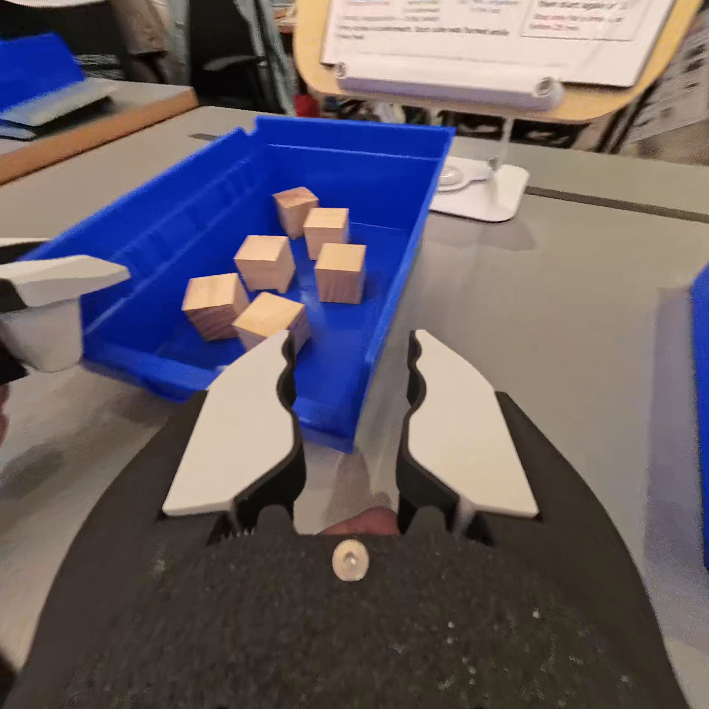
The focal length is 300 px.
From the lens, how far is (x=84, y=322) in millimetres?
200

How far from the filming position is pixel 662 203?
14.79 inches

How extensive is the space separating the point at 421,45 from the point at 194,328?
33.6cm

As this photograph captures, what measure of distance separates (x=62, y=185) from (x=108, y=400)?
0.472 m

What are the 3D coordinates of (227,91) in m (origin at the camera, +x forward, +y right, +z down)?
(1.285, -0.548, -1.138)

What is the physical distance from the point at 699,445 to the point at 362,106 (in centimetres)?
222.9

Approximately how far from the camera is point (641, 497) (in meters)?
0.178

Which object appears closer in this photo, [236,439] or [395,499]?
[236,439]

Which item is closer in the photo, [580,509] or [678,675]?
[580,509]

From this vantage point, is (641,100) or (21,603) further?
(641,100)

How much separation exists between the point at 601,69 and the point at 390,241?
0.211 meters

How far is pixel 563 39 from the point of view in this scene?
23.9 centimetres

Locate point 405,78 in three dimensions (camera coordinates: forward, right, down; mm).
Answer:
(277, 47, -257)

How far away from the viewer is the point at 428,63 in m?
0.278

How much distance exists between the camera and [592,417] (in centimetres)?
20.9

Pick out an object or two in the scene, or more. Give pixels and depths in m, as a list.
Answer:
- cubes [264,261]: 0.266 m
- cube [272,318]: 0.221 m

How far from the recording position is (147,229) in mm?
232

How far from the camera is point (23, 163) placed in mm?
508
